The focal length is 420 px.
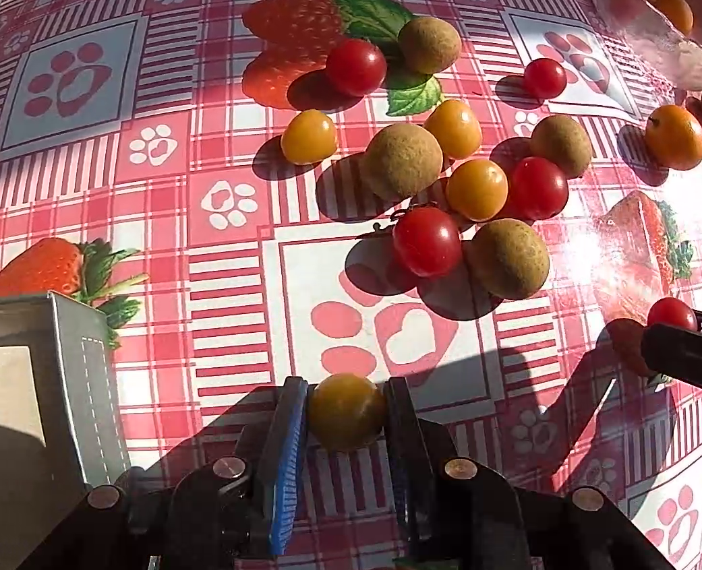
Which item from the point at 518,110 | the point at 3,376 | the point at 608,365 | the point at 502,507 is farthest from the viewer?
the point at 518,110

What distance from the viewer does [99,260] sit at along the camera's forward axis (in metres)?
0.129

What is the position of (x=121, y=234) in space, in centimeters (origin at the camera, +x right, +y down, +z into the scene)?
(-8.2, -1.8, 13.2)

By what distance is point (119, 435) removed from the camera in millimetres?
113

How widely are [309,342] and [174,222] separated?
0.064 meters

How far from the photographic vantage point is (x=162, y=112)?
144mm

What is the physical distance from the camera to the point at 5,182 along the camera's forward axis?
12.9 centimetres

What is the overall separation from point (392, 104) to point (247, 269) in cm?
8.7

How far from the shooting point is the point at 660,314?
13.2 cm

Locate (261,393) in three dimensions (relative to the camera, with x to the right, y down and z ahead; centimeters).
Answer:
(-2.8, 3.5, 12.8)

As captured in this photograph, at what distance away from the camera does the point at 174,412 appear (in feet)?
0.404

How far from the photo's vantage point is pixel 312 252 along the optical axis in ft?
0.459

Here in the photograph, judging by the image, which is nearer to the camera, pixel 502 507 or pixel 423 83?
pixel 502 507

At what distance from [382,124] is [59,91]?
0.148 m

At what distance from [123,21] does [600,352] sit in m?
0.264

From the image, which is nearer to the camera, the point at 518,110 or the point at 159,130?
the point at 159,130

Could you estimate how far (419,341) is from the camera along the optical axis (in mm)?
137

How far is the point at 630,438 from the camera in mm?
139

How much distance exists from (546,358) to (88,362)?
0.509ft

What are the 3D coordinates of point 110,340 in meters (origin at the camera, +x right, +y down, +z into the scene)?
(-0.082, 0.019, 0.125)

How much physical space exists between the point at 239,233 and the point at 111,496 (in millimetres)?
96

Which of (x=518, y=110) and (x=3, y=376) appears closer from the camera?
(x=3, y=376)

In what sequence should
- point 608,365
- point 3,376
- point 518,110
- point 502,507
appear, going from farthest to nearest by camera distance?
1. point 518,110
2. point 608,365
3. point 3,376
4. point 502,507
